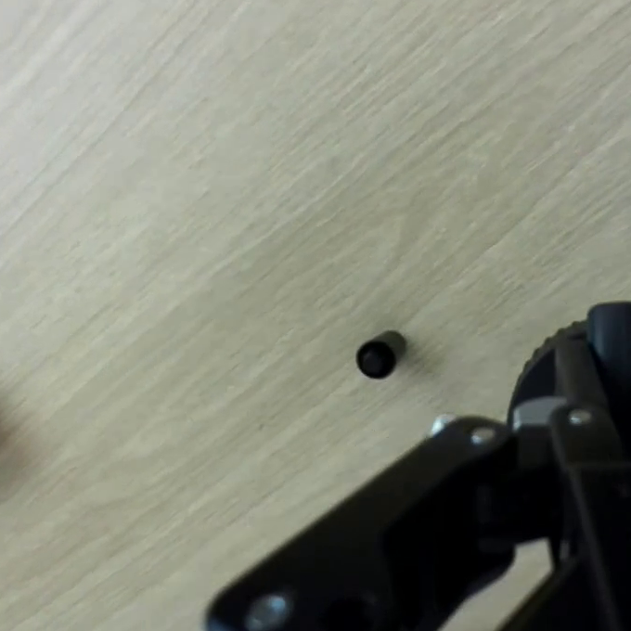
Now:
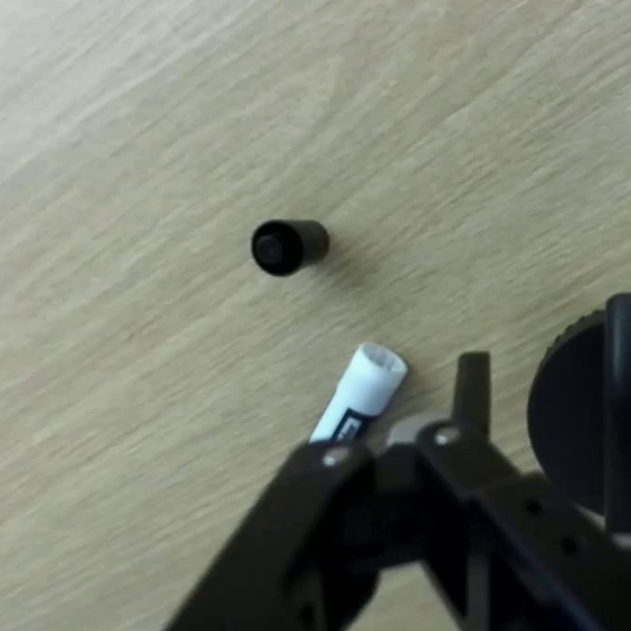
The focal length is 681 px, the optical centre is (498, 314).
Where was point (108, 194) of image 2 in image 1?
[236, 324]
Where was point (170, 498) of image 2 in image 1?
hidden
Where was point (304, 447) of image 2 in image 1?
on the gripper
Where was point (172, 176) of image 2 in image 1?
[284, 308]
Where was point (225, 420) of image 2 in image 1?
[338, 481]
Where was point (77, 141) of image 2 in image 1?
[210, 288]
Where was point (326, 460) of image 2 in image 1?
on the gripper
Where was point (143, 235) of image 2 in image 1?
[266, 352]
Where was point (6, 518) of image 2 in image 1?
[173, 572]
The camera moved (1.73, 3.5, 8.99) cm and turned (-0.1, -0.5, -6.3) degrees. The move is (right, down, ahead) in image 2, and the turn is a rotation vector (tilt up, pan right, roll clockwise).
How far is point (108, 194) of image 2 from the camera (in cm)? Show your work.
In image 1: (236, 324)
Lens distortion: small
Without the rotation = (236, 324) rotated by (0.1, 0.5, 6.3) degrees = (243, 294)
Parallax in x = 243 - 108 = 135 px
Pixels from centre = 243 - 498 = -255 px
Depth = (focal length · move right - pixels from centre · move ahead) / parallax = (681 · 1.73 - (-255) · 8.99) / 135 = (1178.13 - (-2292.45)) / 135 = 3470.58 / 135 = 25.7 cm
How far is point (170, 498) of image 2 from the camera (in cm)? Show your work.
In image 1: hidden, so can't triangulate
Depth ≈ 27.4 cm
